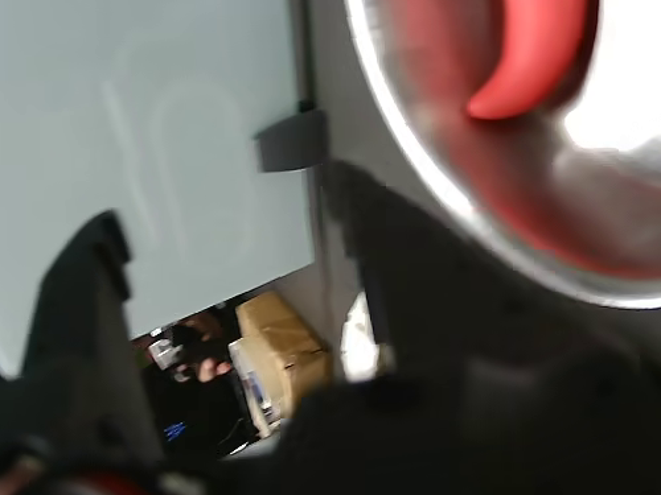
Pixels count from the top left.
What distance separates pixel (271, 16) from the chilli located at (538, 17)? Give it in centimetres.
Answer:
28.9 cm
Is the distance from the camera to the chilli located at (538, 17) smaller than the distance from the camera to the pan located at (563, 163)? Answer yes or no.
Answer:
yes
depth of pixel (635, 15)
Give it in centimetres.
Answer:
Pixel (635, 15) sits about 21.4 cm away.
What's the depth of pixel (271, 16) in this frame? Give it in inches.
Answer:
The depth is 17.9 in.
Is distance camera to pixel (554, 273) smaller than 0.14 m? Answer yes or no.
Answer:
no
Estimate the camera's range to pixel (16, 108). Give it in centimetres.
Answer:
39.3 cm.
